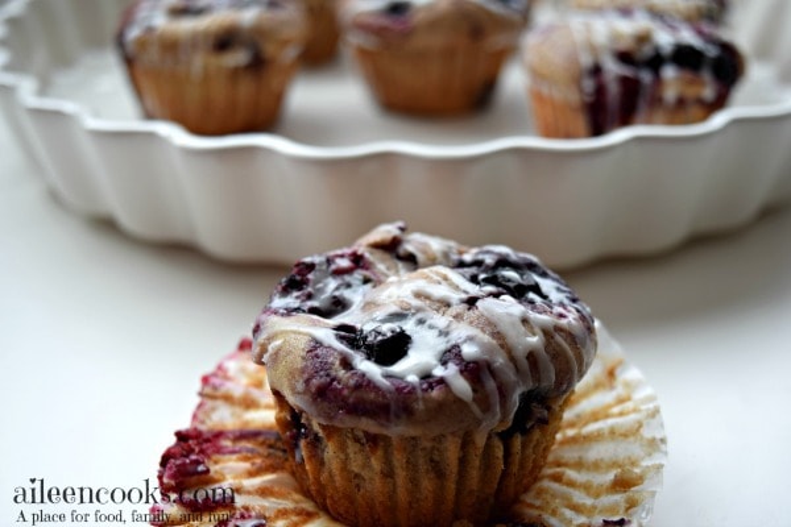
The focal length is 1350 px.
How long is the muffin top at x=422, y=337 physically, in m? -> around 0.073 meters
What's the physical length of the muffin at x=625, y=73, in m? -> around 0.067 meters
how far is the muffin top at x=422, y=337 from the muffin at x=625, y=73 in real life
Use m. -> around 0.159 meters
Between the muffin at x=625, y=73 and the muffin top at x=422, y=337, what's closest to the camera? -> the muffin top
